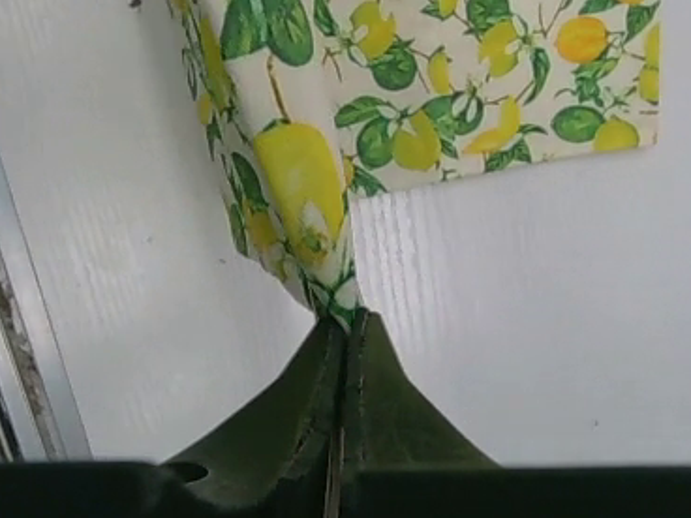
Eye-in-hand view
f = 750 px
The surface at <15, 361> is how far from the camera? Measure in millimetres. 328
whats closer to the camera the cloth near <308, 182> or the surface at <209, 258> cloth near <308, 182>
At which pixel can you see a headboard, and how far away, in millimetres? not in this picture
Distance, the surface at <552, 325> to the surface at <147, 244>? Measure in millimetres. 192
